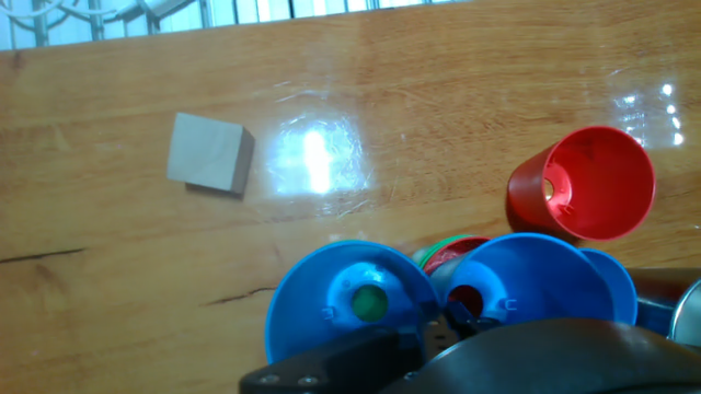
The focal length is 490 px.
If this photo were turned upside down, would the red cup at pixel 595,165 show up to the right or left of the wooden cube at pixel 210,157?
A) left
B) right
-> A)
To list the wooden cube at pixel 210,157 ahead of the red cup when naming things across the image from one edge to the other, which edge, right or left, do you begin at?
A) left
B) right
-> A)
